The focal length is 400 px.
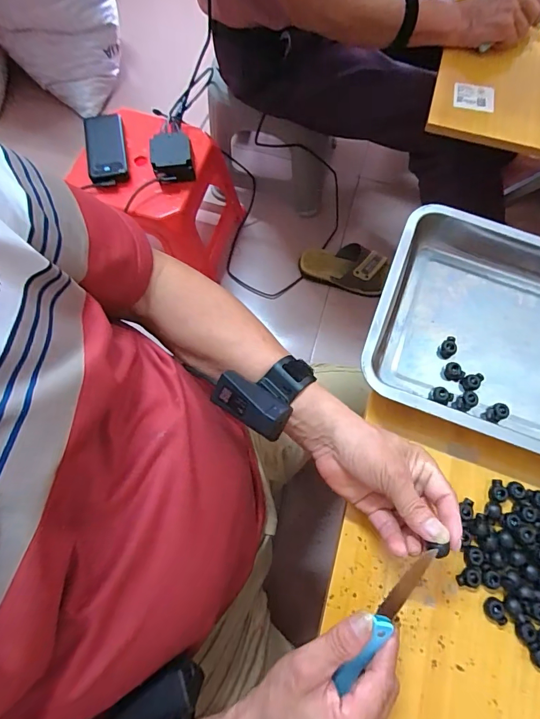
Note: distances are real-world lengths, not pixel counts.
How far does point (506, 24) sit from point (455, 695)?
84.1cm

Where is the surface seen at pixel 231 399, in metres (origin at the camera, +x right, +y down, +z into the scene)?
(-0.030, 0.034, 0.343)

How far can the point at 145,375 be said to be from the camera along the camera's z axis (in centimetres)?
35.6

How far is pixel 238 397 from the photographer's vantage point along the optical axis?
13.35 inches

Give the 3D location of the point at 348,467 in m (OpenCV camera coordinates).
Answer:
(0.070, 0.092, 0.335)

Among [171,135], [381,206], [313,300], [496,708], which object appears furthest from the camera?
[381,206]

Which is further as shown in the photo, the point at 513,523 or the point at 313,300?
the point at 313,300

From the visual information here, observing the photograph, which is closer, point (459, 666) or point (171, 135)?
point (459, 666)

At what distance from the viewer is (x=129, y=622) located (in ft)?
0.95

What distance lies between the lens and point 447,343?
0.43 metres

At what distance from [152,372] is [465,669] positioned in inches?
15.21

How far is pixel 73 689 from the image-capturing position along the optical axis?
27.6cm

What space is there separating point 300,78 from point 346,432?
0.66 meters

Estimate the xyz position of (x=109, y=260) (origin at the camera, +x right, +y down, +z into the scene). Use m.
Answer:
(-0.127, -0.081, 0.335)

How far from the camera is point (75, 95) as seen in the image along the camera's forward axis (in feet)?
3.90

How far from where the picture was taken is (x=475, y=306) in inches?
17.57

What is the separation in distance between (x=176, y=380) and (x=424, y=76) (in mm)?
659

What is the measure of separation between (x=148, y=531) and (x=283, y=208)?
37.54 inches

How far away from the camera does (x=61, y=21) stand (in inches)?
41.64

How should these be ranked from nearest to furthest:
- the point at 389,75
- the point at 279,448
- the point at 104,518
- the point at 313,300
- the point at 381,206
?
the point at 104,518 < the point at 279,448 < the point at 389,75 < the point at 313,300 < the point at 381,206

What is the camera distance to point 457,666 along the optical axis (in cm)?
34.7

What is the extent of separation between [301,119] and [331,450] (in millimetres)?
690
